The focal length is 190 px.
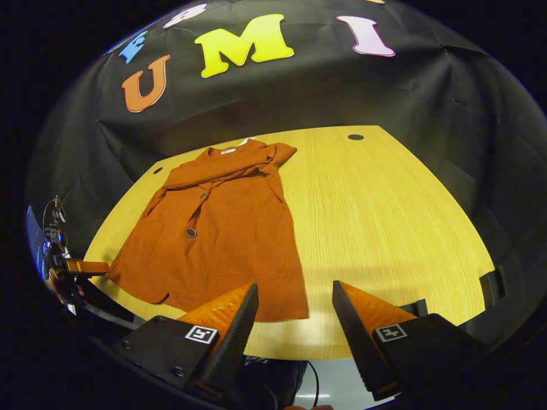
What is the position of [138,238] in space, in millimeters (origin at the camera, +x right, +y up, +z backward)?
(-349, -91, -368)

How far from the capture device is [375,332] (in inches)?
2.28

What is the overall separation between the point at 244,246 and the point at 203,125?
677 mm

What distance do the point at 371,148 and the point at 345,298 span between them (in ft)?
1.711

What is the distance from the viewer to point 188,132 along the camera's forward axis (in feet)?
2.382

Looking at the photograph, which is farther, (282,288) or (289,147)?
(289,147)

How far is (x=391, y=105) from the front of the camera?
1.772 ft

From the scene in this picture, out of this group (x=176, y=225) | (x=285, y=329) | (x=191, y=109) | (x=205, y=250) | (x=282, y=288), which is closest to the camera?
(x=285, y=329)

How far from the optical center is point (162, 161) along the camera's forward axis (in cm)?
83.2

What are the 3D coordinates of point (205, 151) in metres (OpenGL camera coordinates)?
(-0.266, 0.235, -0.653)

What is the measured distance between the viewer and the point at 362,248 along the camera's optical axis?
24.4 cm

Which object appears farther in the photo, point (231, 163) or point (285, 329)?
point (231, 163)

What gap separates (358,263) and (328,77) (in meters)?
0.710

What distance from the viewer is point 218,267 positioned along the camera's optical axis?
0.890ft

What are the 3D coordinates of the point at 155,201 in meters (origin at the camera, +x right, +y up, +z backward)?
(-0.367, 0.016, -0.485)

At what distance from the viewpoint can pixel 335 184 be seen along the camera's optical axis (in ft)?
1.245

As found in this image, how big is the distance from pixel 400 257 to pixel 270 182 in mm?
316

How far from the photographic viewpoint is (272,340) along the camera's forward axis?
168 millimetres

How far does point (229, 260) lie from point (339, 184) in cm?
27.8

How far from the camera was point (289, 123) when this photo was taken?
685mm

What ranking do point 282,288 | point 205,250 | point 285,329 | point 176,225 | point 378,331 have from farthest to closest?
point 176,225
point 205,250
point 282,288
point 285,329
point 378,331

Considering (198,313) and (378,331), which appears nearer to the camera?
(378,331)

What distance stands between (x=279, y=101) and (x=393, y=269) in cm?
71.5
